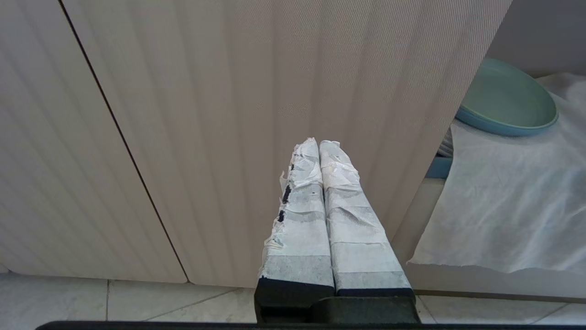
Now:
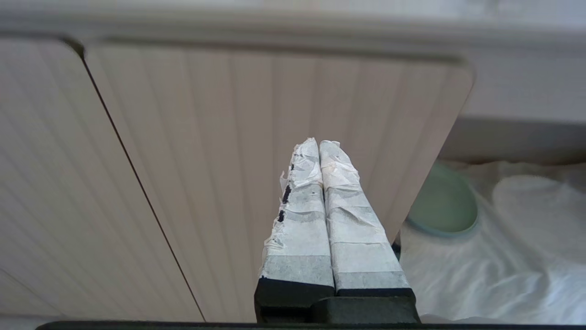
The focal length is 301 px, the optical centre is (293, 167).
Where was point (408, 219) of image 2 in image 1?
[462, 112]
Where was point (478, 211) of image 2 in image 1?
[556, 109]
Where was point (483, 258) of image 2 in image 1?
[570, 165]
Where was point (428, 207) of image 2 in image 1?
[485, 106]
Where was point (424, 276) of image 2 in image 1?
[481, 195]
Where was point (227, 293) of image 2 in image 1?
[211, 223]
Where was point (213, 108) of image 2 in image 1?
out of view
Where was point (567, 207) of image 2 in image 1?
out of view
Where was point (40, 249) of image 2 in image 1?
out of view
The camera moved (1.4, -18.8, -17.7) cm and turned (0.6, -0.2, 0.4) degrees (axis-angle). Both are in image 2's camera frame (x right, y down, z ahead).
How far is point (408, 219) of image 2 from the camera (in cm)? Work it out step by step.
In image 1: (462, 112)
Lens distortion: small
Without the rotation = (462, 112) rotated by (-0.6, 0.2, -0.4) degrees = (463, 114)
Disparity in y = 114 − 219 = -105 px
Pixels from centre = 114 − 167 = -53 px
Depth = (focal length × move down − pixels from centre × move ahead) ÷ disparity = (301 × (-18.8) − (-53) × (-17.7)) ÷ (-105) = (-5658.8 − 938.1) ÷ (-105) = -6596.9 ÷ (-105) = 62.8 cm
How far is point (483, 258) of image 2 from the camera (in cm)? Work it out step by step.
In image 1: (570, 165)
Lens distortion: small
Without the rotation = (570, 165) rotated by (-0.6, 0.2, -0.4) degrees = (572, 166)
Disparity in y = 166 − 258 = -92 px
Pixels from centre = 166 − 167 = -1 px
Depth = (focal length × move down − pixels from centre × move ahead) ÷ disparity = (301 × (-18.8) − (-1) × (-17.7)) ÷ (-92) = (-5658.8 − 17.7) ÷ (-92) = -5676.5 ÷ (-92) = 61.7 cm
